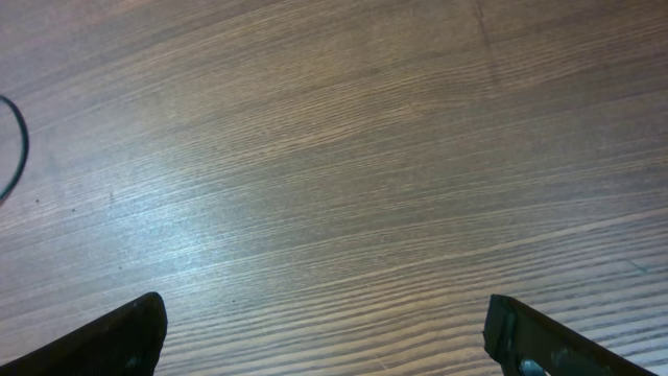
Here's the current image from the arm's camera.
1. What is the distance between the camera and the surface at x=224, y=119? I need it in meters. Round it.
Depth: 0.32 m.
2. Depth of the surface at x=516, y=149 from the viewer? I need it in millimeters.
Roughly 275 mm from the viewpoint.
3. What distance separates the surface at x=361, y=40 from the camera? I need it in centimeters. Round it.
It's roughly 31 cm from the lens.
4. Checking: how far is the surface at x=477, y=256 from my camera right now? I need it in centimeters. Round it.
The surface at x=477, y=256 sits about 27 cm away.
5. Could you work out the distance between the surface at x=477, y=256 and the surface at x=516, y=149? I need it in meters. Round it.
Looks like 0.09 m.
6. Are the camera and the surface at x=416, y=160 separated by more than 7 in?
yes
